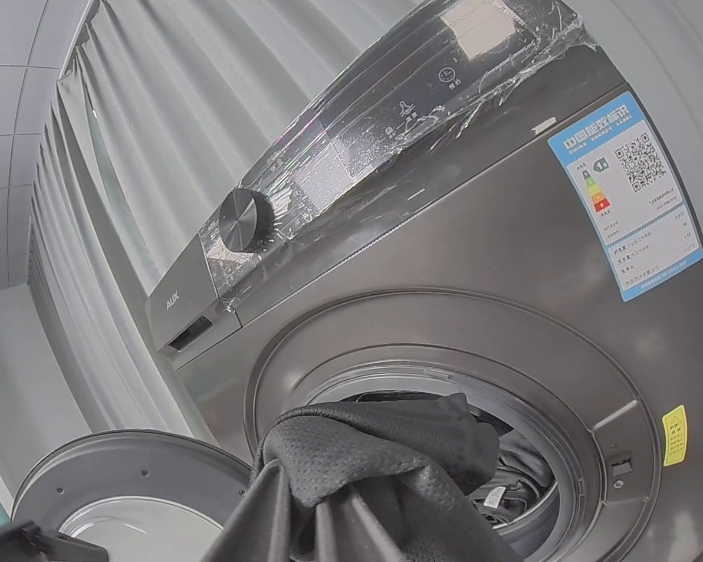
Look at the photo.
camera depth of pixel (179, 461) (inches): 12
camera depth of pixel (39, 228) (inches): 72
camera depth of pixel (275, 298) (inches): 11
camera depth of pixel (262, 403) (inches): 14
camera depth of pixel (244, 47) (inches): 33
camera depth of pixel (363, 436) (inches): 3
